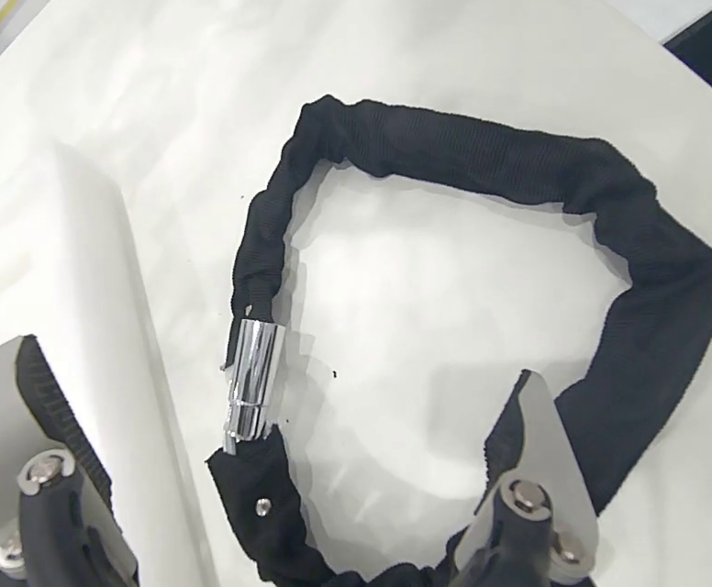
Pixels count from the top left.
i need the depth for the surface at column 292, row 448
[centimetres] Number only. 18.7
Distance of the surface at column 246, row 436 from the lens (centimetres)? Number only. 16.8
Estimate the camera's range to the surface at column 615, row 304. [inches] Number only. 6.2
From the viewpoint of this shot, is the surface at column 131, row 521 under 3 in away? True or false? false
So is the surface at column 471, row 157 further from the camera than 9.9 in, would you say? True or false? false
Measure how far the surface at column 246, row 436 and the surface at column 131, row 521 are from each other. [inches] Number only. 2.4
